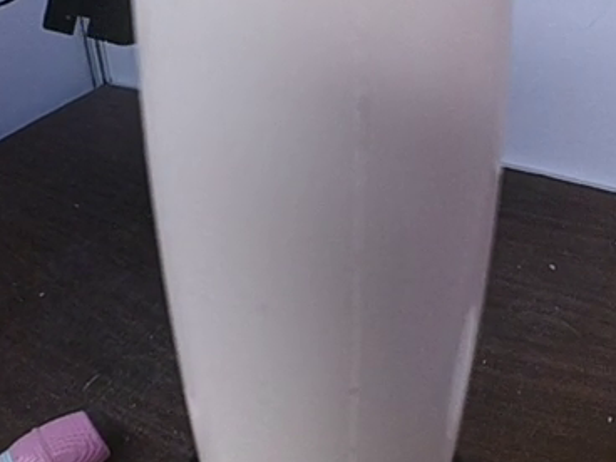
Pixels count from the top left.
Checking point (506, 297) against point (47, 412), the farther from the camera turns out to be point (506, 297).
The camera's distance to point (377, 263) comes out to 0.044 m.
Between point (583, 15) and point (218, 422), the one that lies farther from the camera is point (583, 15).
From the lens, point (521, 253) is about 0.512 m away.
Measured from the camera, point (59, 245) is 0.562 m away.
The distance separating point (59, 245) and point (521, 253) is roughly 0.465 m.
